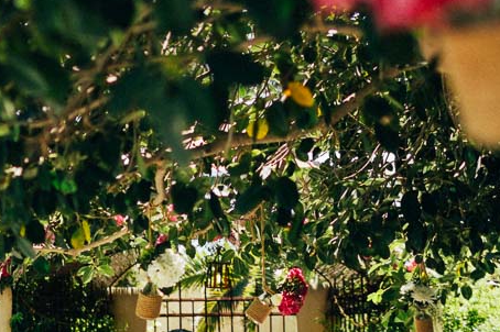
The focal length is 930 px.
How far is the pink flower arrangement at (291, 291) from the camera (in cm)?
603.1
